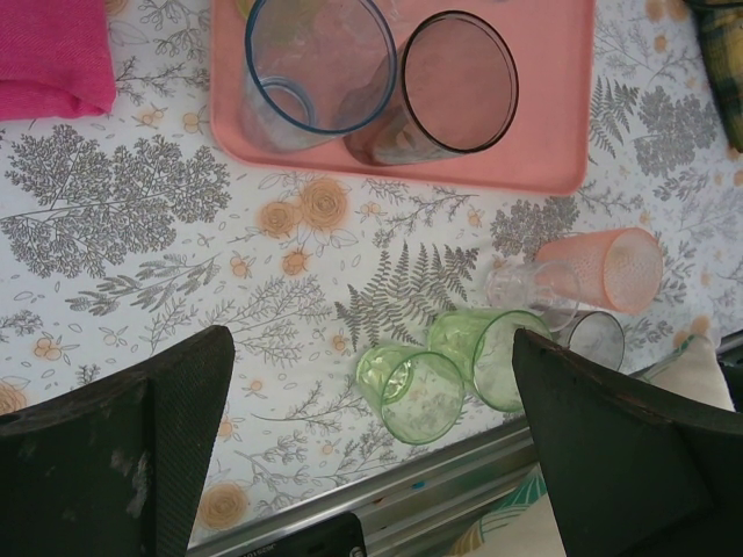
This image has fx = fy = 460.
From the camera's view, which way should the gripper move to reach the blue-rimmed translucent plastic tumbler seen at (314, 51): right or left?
left
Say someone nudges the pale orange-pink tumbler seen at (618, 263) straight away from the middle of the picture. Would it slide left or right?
right
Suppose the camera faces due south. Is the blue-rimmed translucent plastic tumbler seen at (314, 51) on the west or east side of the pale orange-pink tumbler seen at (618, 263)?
east
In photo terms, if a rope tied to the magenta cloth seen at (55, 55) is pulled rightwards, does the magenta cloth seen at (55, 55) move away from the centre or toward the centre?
toward the centre
